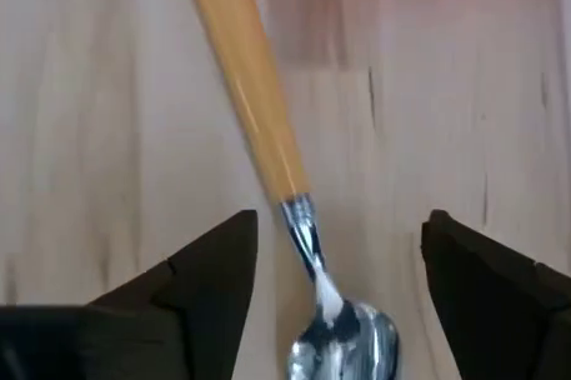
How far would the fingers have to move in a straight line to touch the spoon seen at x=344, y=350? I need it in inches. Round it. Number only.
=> 2
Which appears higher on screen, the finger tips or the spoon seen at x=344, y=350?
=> the finger tips
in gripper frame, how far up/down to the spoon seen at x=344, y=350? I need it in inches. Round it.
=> 2 down
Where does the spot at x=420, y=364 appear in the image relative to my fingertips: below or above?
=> below
